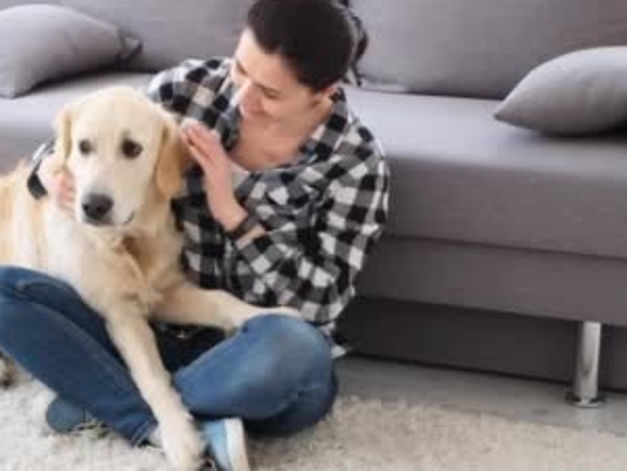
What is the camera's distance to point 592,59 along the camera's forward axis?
2869mm

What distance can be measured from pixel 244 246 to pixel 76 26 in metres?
1.18

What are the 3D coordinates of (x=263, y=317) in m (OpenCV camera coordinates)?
(-0.08, 0.13, 2.37)

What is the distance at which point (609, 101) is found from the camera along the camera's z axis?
109 inches

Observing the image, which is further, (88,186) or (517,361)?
(517,361)

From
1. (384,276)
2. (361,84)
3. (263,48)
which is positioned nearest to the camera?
(263,48)

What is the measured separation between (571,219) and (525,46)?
2.28 feet

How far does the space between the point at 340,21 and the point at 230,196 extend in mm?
345

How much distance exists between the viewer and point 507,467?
245 cm

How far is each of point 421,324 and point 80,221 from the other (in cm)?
86

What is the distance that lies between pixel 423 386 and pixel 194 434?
65 cm

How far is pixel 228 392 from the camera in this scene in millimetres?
2348

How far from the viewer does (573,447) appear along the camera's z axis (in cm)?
254

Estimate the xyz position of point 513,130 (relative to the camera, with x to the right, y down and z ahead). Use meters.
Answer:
(0.40, -0.21, 2.92)

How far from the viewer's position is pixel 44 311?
2.41 meters

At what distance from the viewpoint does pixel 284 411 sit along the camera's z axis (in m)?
2.42

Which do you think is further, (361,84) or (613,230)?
(361,84)

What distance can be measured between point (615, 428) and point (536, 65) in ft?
2.99

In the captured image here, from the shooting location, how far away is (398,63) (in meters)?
3.34

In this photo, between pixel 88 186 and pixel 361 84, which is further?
pixel 361 84

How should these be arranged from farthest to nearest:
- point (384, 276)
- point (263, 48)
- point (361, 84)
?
point (361, 84) > point (384, 276) > point (263, 48)

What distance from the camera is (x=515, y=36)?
324 centimetres

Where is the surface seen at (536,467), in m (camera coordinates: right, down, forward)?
(0.37, 0.39, 2.45)
